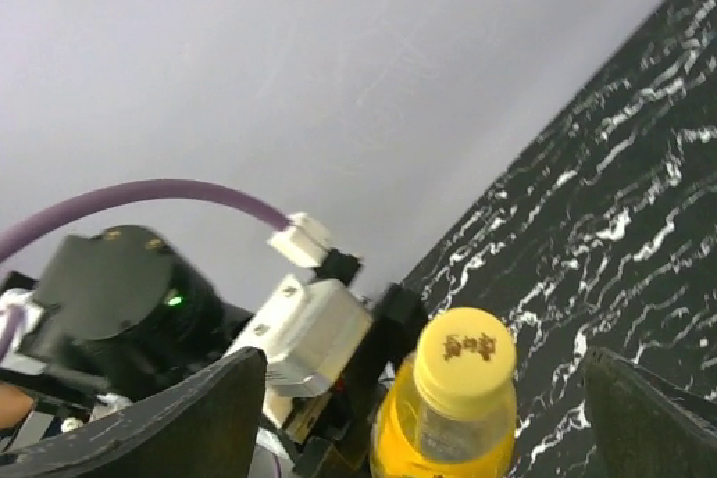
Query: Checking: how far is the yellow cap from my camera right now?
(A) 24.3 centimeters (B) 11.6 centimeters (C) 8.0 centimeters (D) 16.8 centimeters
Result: (D) 16.8 centimeters
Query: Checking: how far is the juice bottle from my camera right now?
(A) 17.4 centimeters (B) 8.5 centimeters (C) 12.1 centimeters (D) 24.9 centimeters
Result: (A) 17.4 centimeters
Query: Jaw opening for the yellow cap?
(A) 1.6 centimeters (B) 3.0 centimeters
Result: (B) 3.0 centimeters
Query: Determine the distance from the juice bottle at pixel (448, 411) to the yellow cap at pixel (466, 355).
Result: 2.1 centimeters
